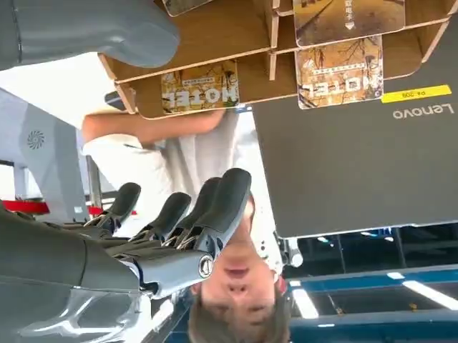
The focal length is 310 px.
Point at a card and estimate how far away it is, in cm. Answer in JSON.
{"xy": [340, 67], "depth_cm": 19.8}
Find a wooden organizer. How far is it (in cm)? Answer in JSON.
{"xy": [240, 30], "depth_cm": 18.8}
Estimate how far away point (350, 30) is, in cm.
15.8
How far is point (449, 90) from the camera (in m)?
0.332
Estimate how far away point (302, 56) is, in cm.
19.9
